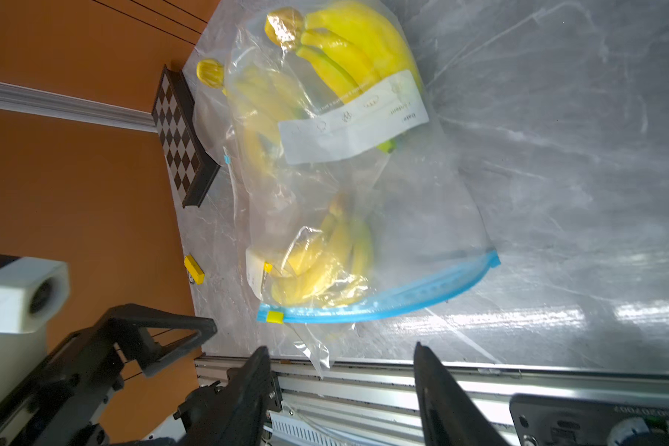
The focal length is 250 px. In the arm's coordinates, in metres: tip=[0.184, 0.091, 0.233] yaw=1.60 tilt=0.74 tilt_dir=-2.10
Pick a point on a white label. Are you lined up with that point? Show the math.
White label: pixel (336, 135)
Going straight down, the gripper lands at: (470, 252)
Offset right in the picture ≈ -0.105 m
Offset up in the picture ≈ 0.111 m
Picture right, in the arm's axes = (cos(yaw), sin(yaw)) = (cos(1.60), sin(1.60)) = (-0.029, 1.000)
Picture up, in the arm's axes = (-sin(yaw), cos(yaw)) = (-1.000, -0.029)
Move = offset right × picture right + offset up × picture up = -0.105 × (-0.029, 1.000) + 0.111 × (-1.000, -0.029) = (-0.108, -0.108) m
Target = tip + move = (0.184, 0.091) + (-0.108, -0.108) = (0.076, -0.017) m
Distance to move = √((-0.108)² + (-0.108)²) = 0.153 m
Lined up (within 0.02 m)? 0.153 ≥ 0.02, so no
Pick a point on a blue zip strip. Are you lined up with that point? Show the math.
Blue zip strip: pixel (364, 312)
Going straight down, the gripper lands at: (470, 252)
Offset right in the picture ≈ -0.048 m
Offset up in the picture ≈ -0.028 m
Picture right, in the arm's axes = (cos(yaw), sin(yaw)) = (cos(1.60), sin(1.60)) = (-0.029, 1.000)
Picture up, in the arm's axes = (-sin(yaw), cos(yaw)) = (-1.000, -0.029)
Move = offset right × picture right + offset up × picture up = -0.048 × (-0.029, 1.000) + (-0.028) × (-1.000, -0.029) = (0.029, -0.047) m
Target = tip + move = (0.184, 0.091) + (0.029, -0.047) = (0.213, 0.044) m
Distance to move = √(0.029² + (-0.047)²) = 0.055 m
Lined up (within 0.02 m)? 0.055 ≥ 0.02, so no
